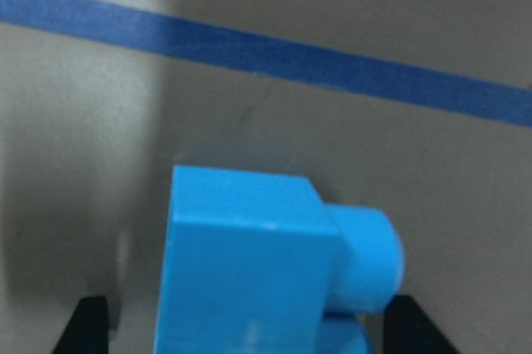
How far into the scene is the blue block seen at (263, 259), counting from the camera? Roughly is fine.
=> Approximately 11 cm
